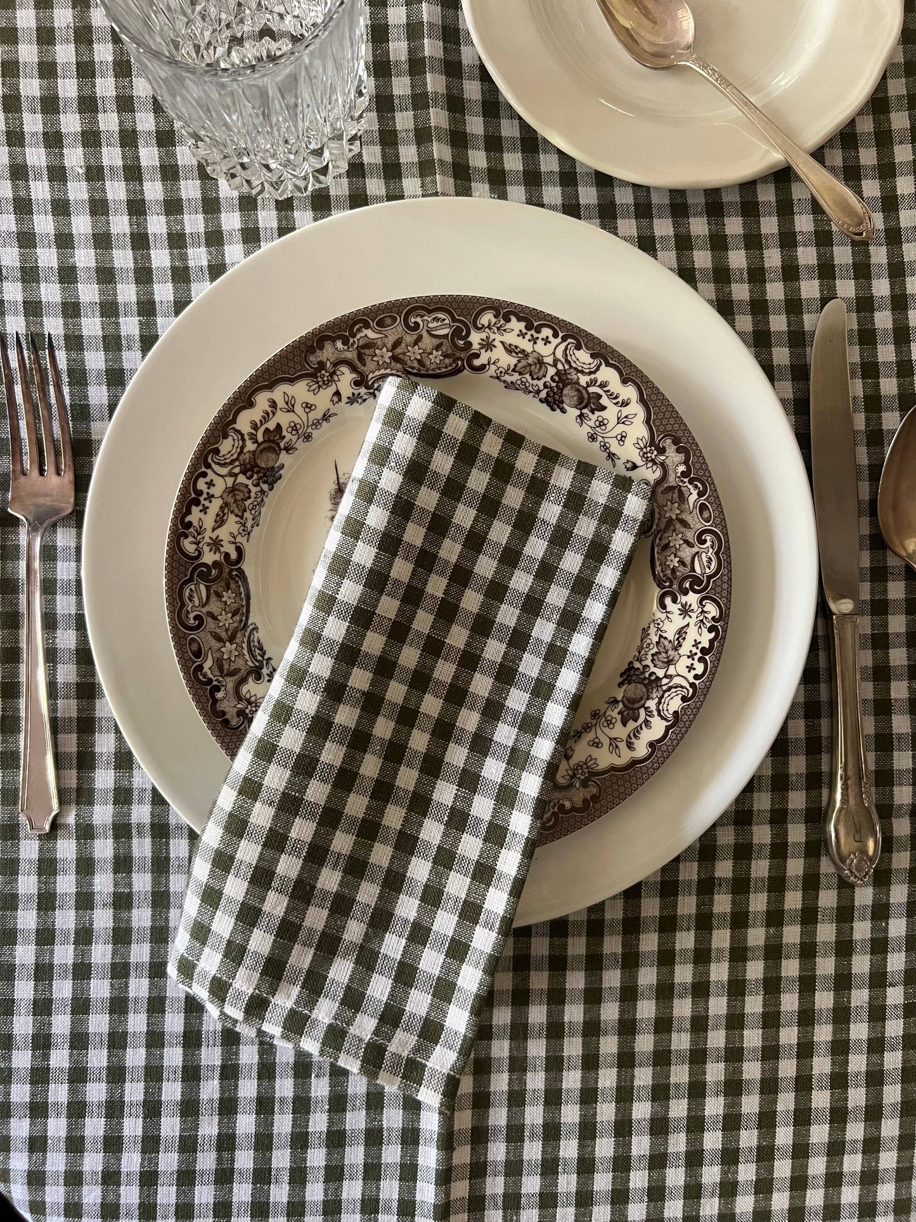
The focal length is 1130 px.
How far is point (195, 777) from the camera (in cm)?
44.4
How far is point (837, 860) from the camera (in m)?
0.475
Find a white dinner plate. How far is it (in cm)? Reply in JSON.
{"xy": [560, 291], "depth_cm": 44.5}
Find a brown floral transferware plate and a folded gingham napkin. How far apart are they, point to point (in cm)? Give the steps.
Brown floral transferware plate: at (307, 473), depth ≈ 44.6 cm
Folded gingham napkin: at (409, 746), depth ≈ 41.6 cm
Difference in the image plane ≈ 11.2 cm
Depth difference = 44.6 - 41.6 = 3.0 cm
Total distance = sqrt(difference in the image plane^2 + depth difference^2) = sqrt(11.2^2 + 3.0^2) = 11.6 cm
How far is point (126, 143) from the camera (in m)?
0.475
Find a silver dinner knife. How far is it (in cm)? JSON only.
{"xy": [840, 598], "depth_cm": 46.9}
